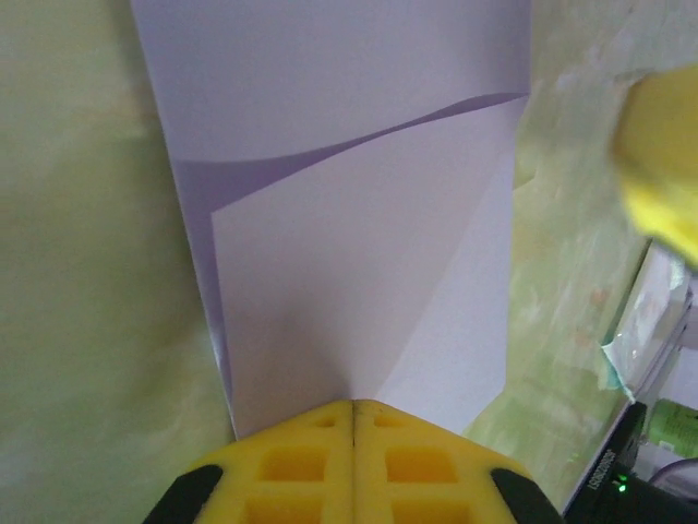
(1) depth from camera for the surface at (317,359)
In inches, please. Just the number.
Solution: 3.3
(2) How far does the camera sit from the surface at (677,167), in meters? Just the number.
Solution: 0.069
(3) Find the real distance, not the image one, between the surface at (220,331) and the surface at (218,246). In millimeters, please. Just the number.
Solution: 14
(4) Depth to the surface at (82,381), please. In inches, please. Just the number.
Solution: 2.2
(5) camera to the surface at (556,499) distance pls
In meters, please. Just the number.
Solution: 0.252
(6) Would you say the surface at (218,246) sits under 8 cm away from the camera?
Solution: Yes
